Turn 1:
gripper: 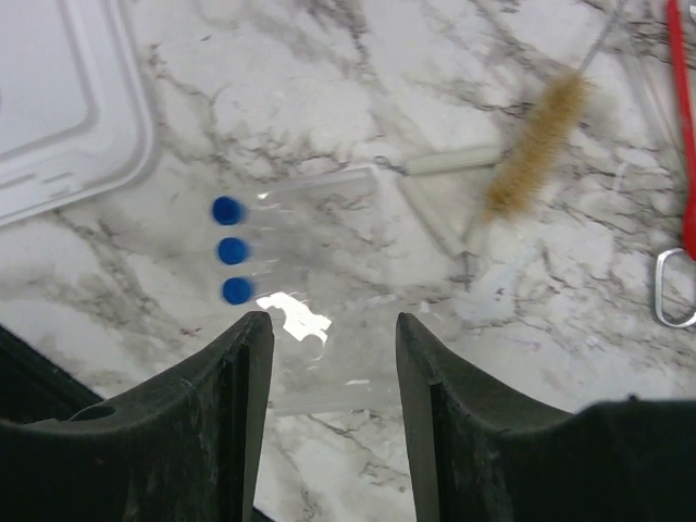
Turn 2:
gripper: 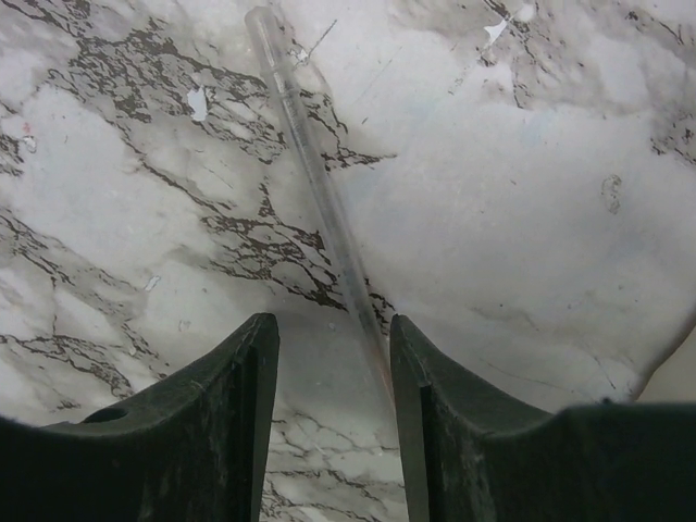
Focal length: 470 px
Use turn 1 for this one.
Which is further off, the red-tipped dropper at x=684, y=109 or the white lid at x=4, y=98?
white lid
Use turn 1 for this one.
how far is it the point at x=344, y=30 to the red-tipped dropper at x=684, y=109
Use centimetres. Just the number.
20
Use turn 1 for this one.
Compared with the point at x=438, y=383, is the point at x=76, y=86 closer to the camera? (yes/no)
No.
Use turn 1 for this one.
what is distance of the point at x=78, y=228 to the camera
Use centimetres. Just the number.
32
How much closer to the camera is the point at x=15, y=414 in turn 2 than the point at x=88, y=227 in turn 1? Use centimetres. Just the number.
15
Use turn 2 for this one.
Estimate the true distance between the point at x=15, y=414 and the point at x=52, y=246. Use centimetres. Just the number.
7
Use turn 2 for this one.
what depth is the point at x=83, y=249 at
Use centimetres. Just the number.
15
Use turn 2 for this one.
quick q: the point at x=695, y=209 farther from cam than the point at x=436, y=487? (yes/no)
Yes.
